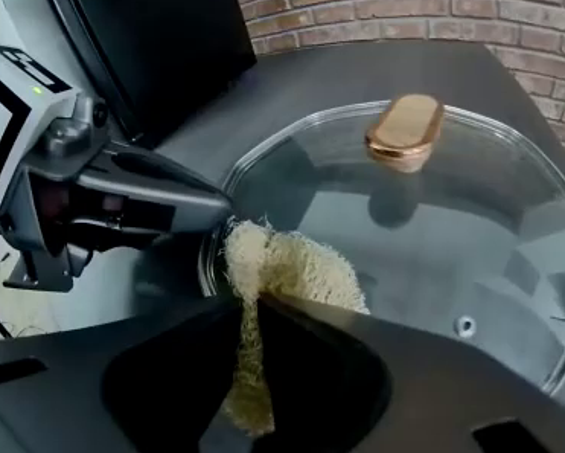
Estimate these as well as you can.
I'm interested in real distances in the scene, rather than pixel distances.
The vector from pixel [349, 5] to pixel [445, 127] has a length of 0.51 m.
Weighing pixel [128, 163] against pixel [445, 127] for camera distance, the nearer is pixel [128, 163].
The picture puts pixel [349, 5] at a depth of 0.42 m.
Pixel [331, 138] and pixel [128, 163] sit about 0.20 m from each other.
